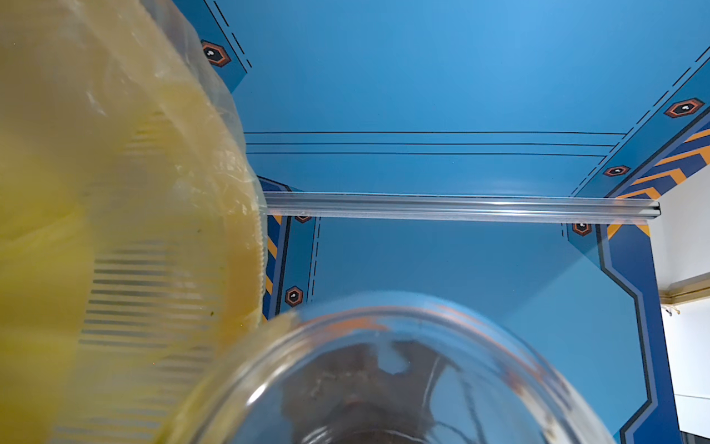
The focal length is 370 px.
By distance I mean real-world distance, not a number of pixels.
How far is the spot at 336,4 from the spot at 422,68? about 139 millimetres
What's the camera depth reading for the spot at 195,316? about 218 millimetres
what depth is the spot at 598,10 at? about 396 millimetres
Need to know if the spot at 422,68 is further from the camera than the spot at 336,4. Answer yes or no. yes
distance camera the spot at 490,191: about 821 millimetres
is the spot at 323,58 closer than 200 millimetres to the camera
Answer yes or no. no
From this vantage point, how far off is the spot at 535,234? about 839 millimetres
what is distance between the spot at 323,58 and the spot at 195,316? about 389 millimetres
